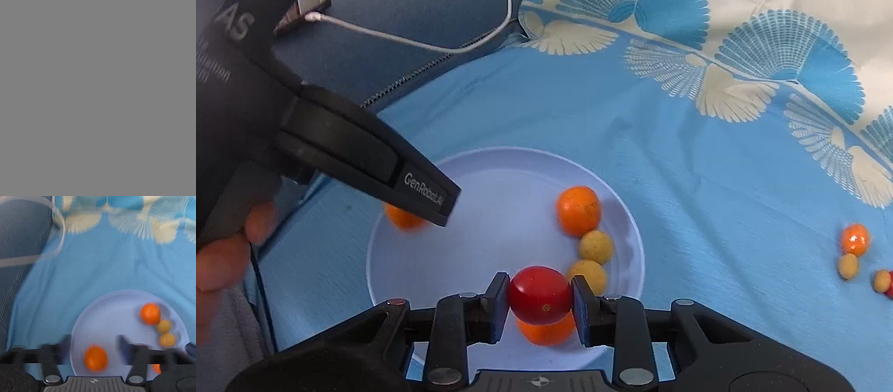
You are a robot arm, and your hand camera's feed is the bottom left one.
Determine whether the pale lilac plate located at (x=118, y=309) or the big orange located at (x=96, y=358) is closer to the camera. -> The big orange.
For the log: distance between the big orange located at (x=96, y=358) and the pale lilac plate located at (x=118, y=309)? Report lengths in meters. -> About 0.097 meters.
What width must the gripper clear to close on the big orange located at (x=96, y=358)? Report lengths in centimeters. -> About 3.2 centimeters.
